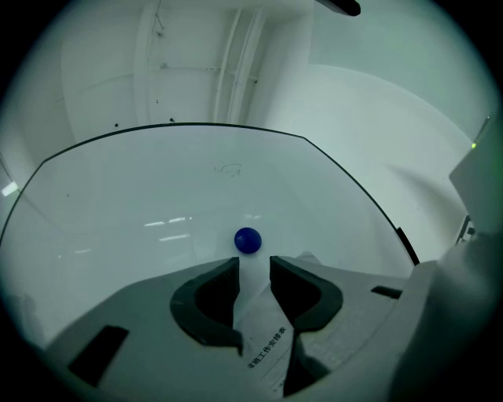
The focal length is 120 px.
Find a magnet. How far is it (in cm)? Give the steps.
Position in the image: (247, 240)
Edge pixels: (234, 241), (261, 241)
Apparent span = 261 - 234 = 27 px
True span ≈ 2.8 cm
Depth = focal length * true span / apparent span = 120 * 2.8 / 27 = 12.4 cm
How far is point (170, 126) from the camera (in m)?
0.286
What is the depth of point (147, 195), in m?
0.129
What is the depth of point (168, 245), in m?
0.102
